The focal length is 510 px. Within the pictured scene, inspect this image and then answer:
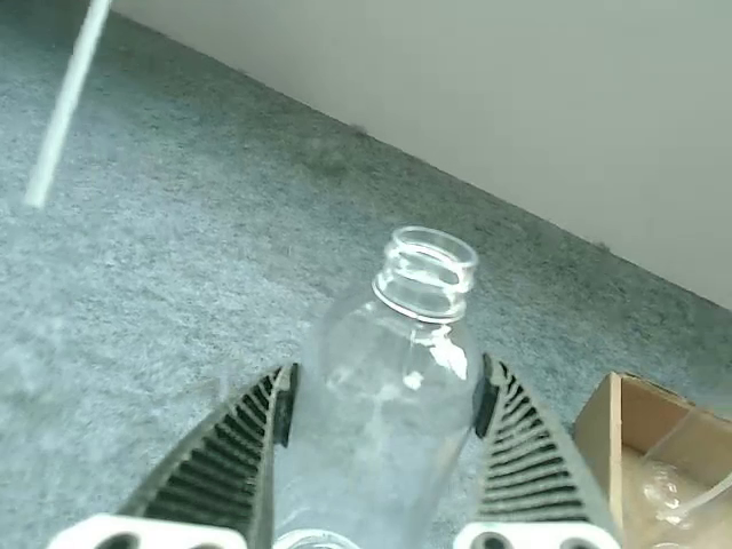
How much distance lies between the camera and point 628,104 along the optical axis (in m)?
0.386

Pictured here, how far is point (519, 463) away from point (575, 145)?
0.376 meters

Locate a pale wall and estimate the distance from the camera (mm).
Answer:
(514, 113), 428 mm

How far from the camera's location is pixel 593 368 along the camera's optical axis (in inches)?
12.57

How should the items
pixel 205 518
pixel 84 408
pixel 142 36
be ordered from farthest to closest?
pixel 142 36 → pixel 84 408 → pixel 205 518

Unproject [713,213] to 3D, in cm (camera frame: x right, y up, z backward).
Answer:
(25.3, 4.7, -39.2)

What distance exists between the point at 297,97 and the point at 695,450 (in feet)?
1.451

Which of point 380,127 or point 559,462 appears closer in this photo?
point 559,462

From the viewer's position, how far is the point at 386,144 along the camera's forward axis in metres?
0.490

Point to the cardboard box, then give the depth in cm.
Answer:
[599, 430], 23.8 cm

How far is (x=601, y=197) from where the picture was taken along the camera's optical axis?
1.395ft

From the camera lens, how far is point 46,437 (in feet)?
0.662

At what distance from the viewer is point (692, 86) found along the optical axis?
36.2 cm

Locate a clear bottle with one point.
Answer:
[384, 400]

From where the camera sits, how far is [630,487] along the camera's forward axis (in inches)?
9.96

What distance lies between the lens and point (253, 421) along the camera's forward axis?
9.9 cm

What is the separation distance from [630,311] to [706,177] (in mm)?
115

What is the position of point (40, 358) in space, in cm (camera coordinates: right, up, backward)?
(-14.9, -3.7, -22.8)

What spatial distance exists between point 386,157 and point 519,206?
0.128 meters

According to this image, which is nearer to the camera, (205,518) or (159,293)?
(205,518)
